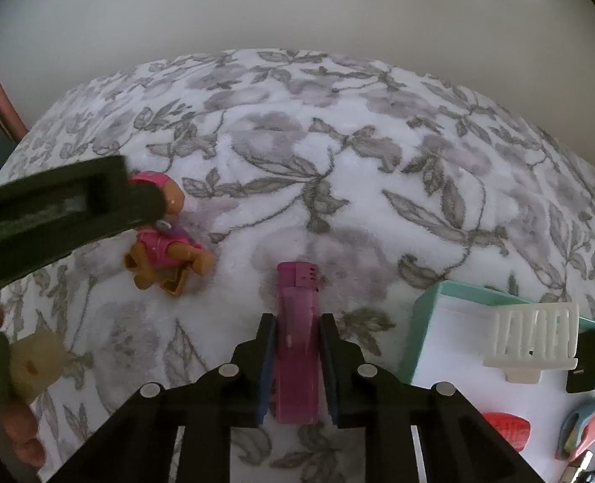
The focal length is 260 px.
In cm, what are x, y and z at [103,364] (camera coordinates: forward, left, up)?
(11.5, 12.1, -7.5)

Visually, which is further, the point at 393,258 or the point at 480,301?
the point at 393,258

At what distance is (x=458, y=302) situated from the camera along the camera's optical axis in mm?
110

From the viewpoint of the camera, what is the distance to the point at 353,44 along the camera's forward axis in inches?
10.84

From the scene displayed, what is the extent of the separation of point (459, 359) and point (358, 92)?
235mm

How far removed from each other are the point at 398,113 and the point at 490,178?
0.098 meters

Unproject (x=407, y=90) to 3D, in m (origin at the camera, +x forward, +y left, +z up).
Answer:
(0.221, -0.115, 0.159)

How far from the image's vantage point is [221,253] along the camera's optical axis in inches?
5.75

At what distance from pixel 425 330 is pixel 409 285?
0.137ft

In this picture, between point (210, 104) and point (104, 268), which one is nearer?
point (104, 268)

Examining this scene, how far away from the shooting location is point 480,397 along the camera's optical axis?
0.095 m

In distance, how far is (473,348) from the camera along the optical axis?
0.108 meters

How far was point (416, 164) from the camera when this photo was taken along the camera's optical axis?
15.9 centimetres

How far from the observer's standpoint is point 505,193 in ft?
0.505

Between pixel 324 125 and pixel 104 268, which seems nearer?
pixel 104 268

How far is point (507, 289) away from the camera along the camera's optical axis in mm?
122

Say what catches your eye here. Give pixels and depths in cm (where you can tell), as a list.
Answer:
- white plastic clip (532,340)
- blanket (332,167): 16.5 cm
- teal-rimmed white tray (429,306): 9.9 cm
- pink lighter (297,335): 11.3 cm
- toy dog (163,247): 12.7 cm
- black block (591,363)

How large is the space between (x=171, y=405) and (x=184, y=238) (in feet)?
0.305
